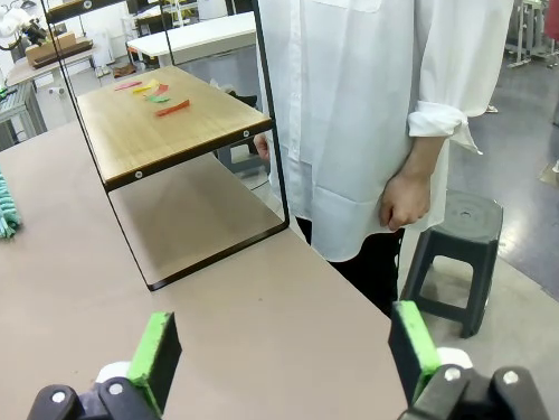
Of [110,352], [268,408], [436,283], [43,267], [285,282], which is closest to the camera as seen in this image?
[268,408]

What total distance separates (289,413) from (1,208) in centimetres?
59.4

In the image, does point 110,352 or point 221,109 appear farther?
point 221,109

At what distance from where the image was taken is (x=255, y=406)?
34.3cm

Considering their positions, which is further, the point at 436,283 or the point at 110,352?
the point at 436,283

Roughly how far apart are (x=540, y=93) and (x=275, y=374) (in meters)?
3.531

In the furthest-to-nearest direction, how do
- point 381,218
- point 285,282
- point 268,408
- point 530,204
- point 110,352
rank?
point 530,204, point 381,218, point 285,282, point 110,352, point 268,408

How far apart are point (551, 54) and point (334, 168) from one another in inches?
176.70

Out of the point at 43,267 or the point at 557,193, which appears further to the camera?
the point at 557,193

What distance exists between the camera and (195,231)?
0.568 m

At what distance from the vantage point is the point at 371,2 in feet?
1.580

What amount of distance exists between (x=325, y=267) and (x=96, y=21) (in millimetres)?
5794

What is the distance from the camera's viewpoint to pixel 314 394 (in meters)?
0.347

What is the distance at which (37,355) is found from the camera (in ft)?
1.313

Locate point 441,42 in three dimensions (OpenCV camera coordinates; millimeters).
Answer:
(215, -220, 471)

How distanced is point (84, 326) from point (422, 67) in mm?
563

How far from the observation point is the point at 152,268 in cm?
51.5

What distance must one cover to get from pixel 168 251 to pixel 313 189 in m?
0.278

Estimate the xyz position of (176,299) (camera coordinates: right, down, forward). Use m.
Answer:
(-0.124, 0.108, 0.465)

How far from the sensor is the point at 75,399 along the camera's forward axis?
3.42 inches

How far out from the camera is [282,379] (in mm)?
365

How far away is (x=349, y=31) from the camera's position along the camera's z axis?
0.511 metres

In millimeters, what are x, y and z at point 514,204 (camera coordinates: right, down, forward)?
(1170, -22, 1766)
